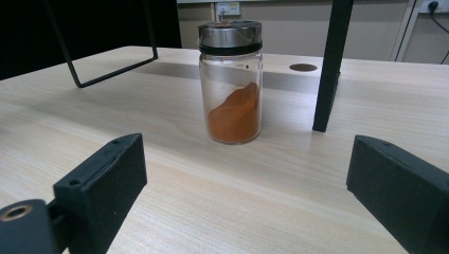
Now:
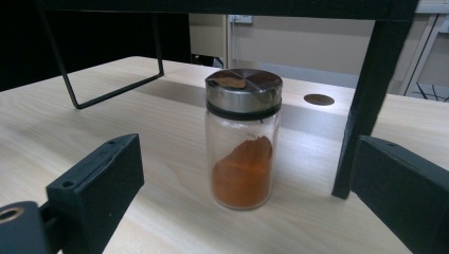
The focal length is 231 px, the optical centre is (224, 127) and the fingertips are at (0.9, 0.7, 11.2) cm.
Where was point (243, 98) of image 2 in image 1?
[229, 34]
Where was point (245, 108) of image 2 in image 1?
[231, 43]
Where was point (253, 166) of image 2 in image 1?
[243, 106]
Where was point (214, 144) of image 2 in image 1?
[208, 90]
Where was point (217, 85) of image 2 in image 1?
[207, 27]
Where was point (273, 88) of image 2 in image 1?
[254, 26]
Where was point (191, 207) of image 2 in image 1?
[191, 146]
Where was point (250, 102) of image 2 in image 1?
[235, 37]
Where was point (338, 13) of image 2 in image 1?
out of view
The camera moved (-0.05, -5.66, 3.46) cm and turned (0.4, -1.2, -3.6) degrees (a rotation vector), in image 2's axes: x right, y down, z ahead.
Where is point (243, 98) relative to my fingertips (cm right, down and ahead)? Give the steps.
Same point in image 1: (229, 34)
Lens distortion: small
Without the rotation = (229, 34) rotated by (-0.4, 1.2, 3.6) degrees = (240, 36)
Disparity in y = 36 - 98 = -62 px
Pixels from centre = 36 - 127 = -91 px
Depth = (focal length * move down - pixels from centre * move ahead) / disparity = (231 * (-5.66) - (-91) * 3.46) / (-62) = (-1307.46 - (-314.86)) / (-62) = -992.6 / (-62) = 16.0 cm
Right of the camera = (x - centre x) * depth / focal length = (243 - 224) * 16.0 / 231 = 1.3 cm
Down from the camera = (y - centre y) * depth / focal length = (98 - 127) * 16.0 / 231 = -2.0 cm
From the fingertips = (right, down, depth) - fingertips = (1.3, -2.0, 16.0) - (0.9, 0.7, 11.2) = (0.4, -2.7, 4.8) cm
Between the fingers? no
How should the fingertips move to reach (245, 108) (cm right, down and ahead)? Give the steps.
Same point in image 1: (231, 43)
Lens distortion: small
Without the rotation = (231, 43) rotated by (-0.4, 1.2, 3.6) degrees = (241, 45)
Disparity in y = 45 - 108 = -63 px
Pixels from centre = 45 - 127 = -82 px
Depth = (focal length * move down - pixels from centre * move ahead) / disparity = (231 * (-5.66) - (-82) * 3.46) / (-63) = (-1307.46 - (-283.72)) / (-63) = -1023.74 / (-63) = 16.2 cm
Right of the camera = (x - centre x) * depth / focal length = (245 - 224) * 16.2 / 231 = 1.5 cm
Down from the camera = (y - centre y) * depth / focal length = (108 - 127) * 16.2 / 231 = -1.3 cm
From the fingertips = (right, down, depth) - fingertips = (1.5, -1.3, 16.2) - (0.9, 0.7, 11.2) = (0.6, -2.0, 5.0) cm
Between the fingers? no
